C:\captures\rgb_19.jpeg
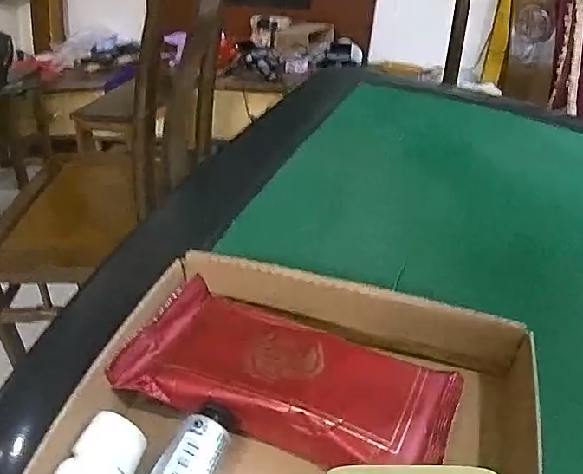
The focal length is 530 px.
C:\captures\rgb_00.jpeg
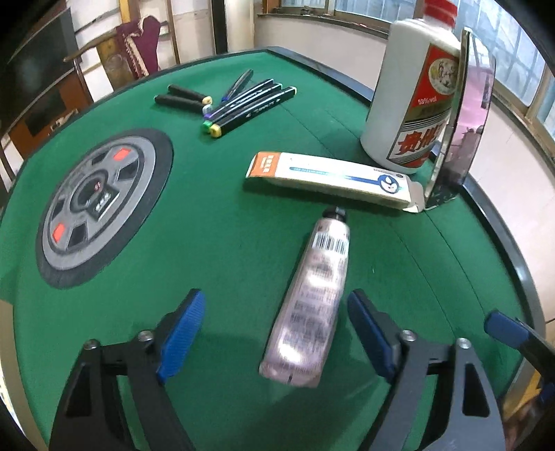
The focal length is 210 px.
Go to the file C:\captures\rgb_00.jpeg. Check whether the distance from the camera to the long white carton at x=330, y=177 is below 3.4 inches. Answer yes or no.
No
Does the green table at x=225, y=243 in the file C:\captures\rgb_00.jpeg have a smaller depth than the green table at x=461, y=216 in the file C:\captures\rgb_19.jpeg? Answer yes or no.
Yes
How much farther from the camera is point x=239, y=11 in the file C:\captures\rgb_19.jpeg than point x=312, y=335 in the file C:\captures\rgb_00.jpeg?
86.4 inches
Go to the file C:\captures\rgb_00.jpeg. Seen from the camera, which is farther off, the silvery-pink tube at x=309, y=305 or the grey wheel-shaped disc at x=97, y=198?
The grey wheel-shaped disc
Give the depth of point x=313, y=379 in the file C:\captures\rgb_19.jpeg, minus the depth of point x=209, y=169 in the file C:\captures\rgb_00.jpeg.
2.4 inches
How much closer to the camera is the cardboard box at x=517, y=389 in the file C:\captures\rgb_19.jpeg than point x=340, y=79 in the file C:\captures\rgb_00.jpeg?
2.4 inches
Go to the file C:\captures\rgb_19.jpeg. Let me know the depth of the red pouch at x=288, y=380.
9.5 inches
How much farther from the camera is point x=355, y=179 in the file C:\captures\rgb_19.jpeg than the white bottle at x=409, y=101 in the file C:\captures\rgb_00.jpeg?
14.0 inches
